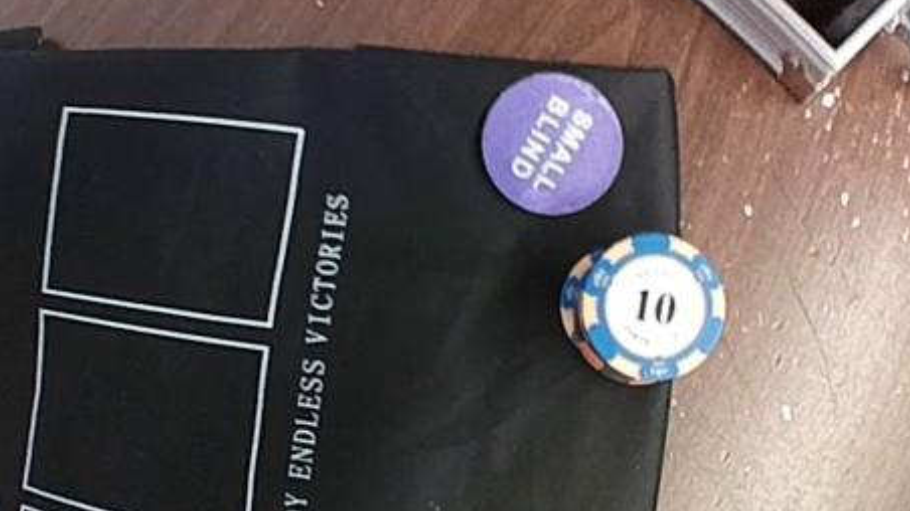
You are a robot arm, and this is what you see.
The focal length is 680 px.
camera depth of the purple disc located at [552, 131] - 0.219 metres
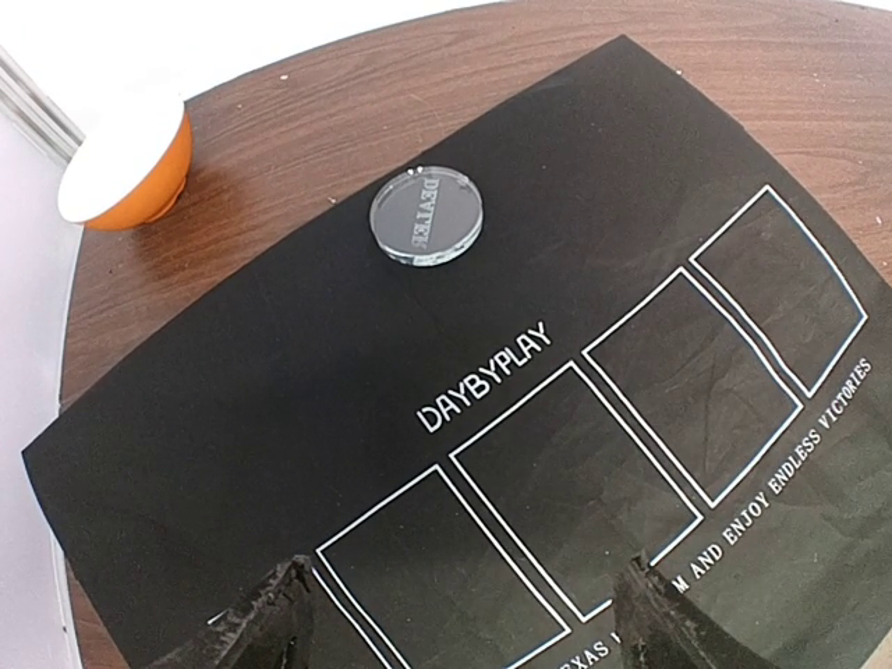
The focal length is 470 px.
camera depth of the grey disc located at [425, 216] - 0.238 metres
